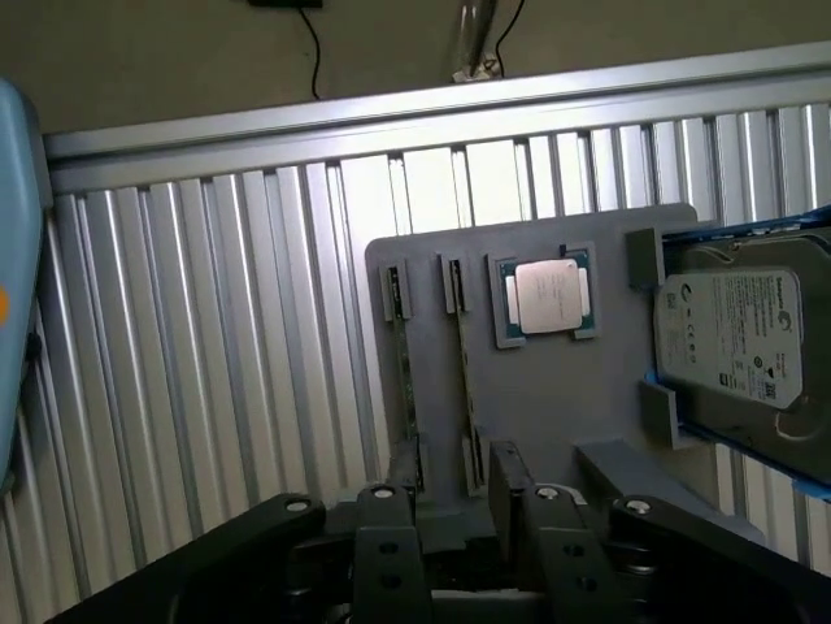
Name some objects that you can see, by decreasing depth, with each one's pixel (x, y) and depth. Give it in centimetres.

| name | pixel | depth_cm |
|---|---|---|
| gray plastic tray | [547, 395] | 32.3 |
| computer processor chip | [548, 291] | 30.6 |

